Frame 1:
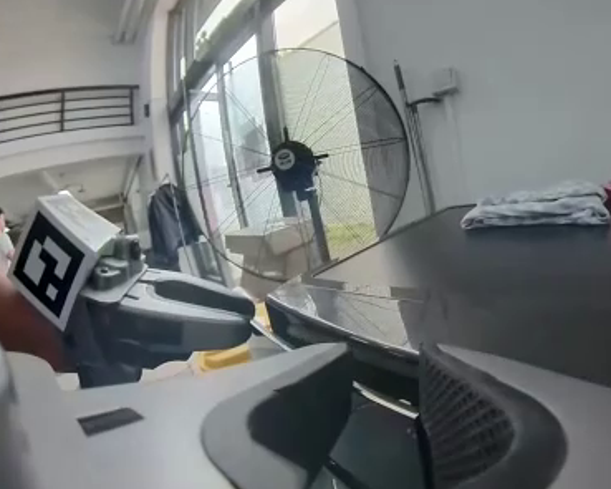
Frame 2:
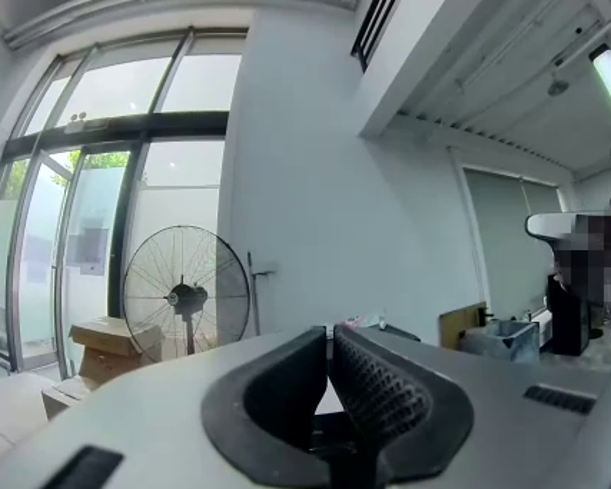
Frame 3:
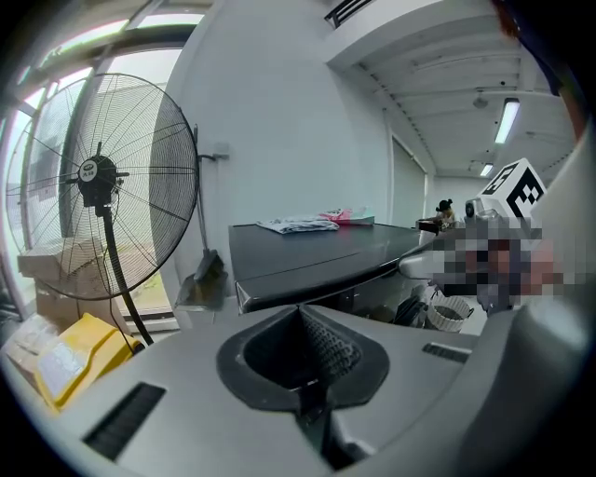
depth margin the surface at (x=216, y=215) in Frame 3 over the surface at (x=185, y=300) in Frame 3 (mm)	201
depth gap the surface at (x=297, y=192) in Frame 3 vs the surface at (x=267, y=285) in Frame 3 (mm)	841
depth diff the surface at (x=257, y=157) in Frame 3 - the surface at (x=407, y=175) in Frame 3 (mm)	-1706
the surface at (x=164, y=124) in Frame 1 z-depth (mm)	3657
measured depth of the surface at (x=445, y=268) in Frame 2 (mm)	1847
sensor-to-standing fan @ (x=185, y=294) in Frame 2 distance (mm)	1197
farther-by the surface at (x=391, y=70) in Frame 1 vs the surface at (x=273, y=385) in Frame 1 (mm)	682
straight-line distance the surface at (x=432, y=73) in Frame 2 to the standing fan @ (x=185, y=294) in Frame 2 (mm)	2562
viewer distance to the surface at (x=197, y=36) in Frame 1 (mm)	2608
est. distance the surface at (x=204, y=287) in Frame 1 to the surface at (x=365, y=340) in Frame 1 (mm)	168
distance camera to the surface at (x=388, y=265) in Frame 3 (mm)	157
